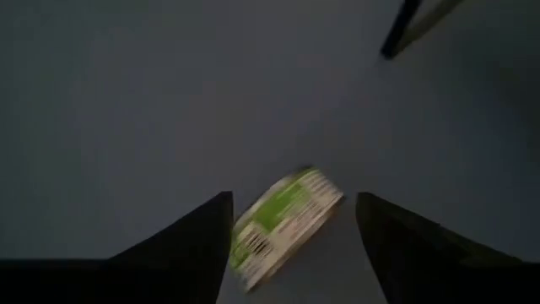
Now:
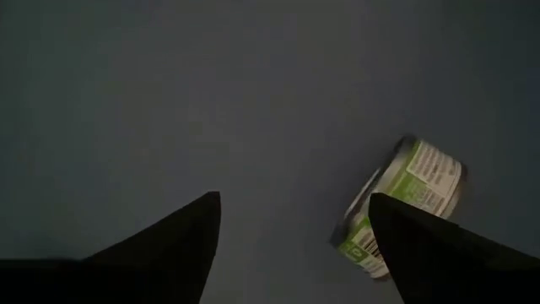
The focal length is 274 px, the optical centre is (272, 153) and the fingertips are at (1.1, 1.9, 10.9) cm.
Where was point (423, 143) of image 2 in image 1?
[317, 171]
